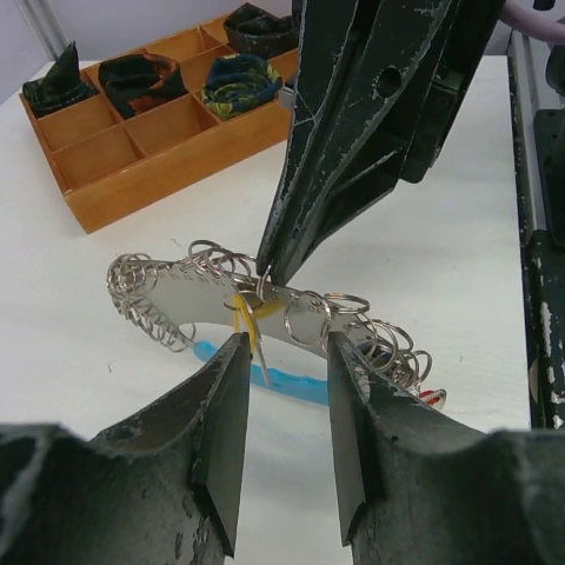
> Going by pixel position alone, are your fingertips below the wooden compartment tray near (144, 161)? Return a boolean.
True.
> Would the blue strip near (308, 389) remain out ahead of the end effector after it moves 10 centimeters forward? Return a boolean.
False
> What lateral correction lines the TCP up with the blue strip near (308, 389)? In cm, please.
1.3 centimeters to the right, more or less.
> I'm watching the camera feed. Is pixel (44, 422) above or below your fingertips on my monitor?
Pixel (44, 422) appears below the fingertips in the photo.
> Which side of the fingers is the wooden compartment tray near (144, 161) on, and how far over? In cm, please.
For the wooden compartment tray near (144, 161): 14.1 centimeters to the left.
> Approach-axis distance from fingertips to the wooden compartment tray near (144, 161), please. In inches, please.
About 11.6 inches, forward only.
